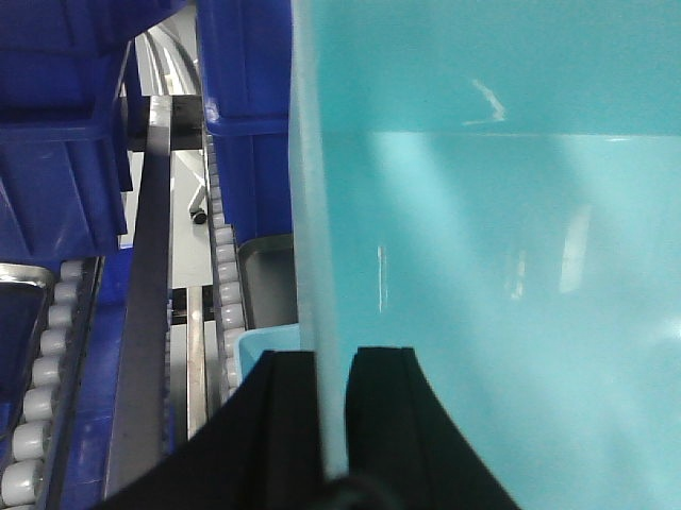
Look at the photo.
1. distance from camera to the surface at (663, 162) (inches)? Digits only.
9.4
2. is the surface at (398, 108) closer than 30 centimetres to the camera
Yep.
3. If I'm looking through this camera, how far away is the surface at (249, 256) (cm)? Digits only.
61.7
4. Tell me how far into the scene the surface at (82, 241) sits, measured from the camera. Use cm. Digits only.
59.3
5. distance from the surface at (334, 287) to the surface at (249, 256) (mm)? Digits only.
403
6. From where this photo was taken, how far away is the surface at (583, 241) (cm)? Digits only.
22.7
